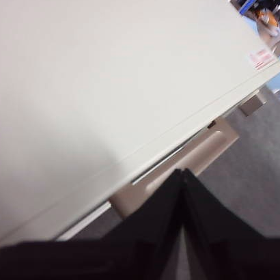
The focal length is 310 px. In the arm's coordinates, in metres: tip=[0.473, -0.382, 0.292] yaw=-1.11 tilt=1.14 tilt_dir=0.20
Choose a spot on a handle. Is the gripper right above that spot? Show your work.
Handle: at (190, 160)
Going straight down, the gripper lands at: (124, 241)
Offset right in the image ≈ 0.047 m
Offset up in the image ≈ 0.069 m
Image right, in the arm's axes = (cos(yaw), sin(yaw)) = (cos(-1.11), sin(-1.11)) = (0.445, -0.896)
Image up, in the arm's axes = (-sin(yaw), cos(yaw)) = (0.896, 0.445)
Move = offset right · image right + offset up · image up = 0.047 · (0.445, -0.896) + 0.069 · (0.896, 0.445) = (0.083, -0.011) m
Goal = tip + move = (0.473, -0.382) + (0.083, -0.011) = (0.556, -0.393) m
Length of the move = √(0.083² + (-0.011)²) = 0.084 m
Lined up (within 0.02 m)? 0.084 ≥ 0.02, so no
